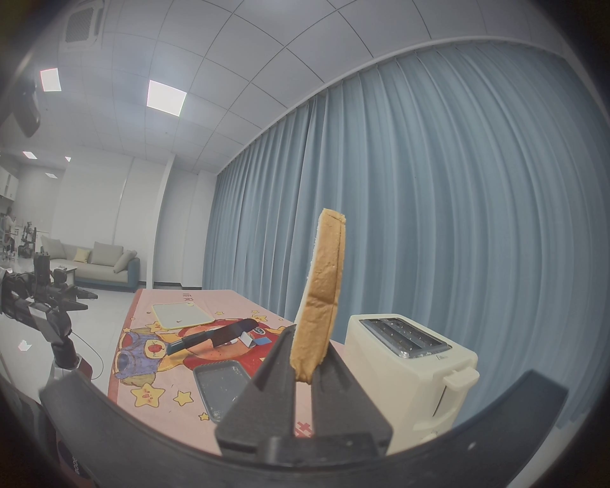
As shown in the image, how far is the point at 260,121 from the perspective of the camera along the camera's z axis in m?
1.963

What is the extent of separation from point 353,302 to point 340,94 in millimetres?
1780

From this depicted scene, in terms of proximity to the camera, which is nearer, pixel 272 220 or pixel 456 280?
pixel 456 280

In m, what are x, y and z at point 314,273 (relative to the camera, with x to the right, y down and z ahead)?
(0.004, 0.013, 0.069)

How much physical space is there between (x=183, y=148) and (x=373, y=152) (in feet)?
11.174

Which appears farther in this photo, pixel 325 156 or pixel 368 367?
pixel 325 156

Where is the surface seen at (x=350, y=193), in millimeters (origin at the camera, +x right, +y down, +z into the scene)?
(298, -330, 1051)

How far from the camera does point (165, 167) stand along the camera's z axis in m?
2.779

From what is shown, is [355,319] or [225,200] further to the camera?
[225,200]

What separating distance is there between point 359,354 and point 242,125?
282.9cm

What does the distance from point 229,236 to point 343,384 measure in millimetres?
2675

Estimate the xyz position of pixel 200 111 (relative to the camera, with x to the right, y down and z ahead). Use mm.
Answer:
(-1438, -1827, 1644)

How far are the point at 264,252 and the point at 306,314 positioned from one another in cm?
164.3

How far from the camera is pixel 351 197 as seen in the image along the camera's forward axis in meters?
1.049

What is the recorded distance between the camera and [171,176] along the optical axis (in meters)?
2.895

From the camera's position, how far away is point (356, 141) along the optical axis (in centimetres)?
105.4

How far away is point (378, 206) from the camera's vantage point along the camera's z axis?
0.926m

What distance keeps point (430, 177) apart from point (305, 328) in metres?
1.042

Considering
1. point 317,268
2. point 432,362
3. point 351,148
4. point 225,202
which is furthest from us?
point 225,202

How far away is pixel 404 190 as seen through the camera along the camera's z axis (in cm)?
82.8

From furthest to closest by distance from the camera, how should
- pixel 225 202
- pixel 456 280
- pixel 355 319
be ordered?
pixel 225 202, pixel 456 280, pixel 355 319

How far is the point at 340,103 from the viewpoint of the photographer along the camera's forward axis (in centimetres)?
118.8

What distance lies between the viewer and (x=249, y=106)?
1.681 meters
